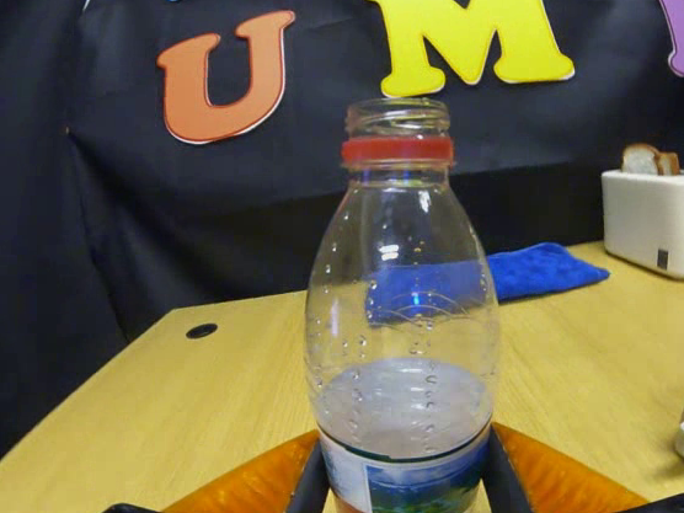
(1) What's the range from the camera to the spot at pixel <372, 445>?
Solution: 0.091 m.
(2) Now find how far the spot at pixel <219, 381> is from the spot at pixel <292, 175>.
Solution: 0.387 m.
(3) The spot at pixel <404, 156>: less than 0.22 m from camera?
Solution: Yes.
(4) checking depth order, the spot at pixel <581, 411> or the spot at pixel <405, 246> nearer the camera?
Solution: The spot at pixel <405, 246>.
(5) Now find how far the spot at pixel <404, 156> is from the spot at pixel <155, 33>.
Solution: 0.872 m.
(6) In this image, which is closer: the spot at pixel <155, 33> or the spot at pixel <219, 381>?
Solution: The spot at pixel <219, 381>.
(7) How far is the spot at pixel <372, 445> from the spot at pixel <405, 246>?
Solution: 0.060 m.
(8) distance camera the spot at pixel <292, 175>
Solution: 0.629 m.
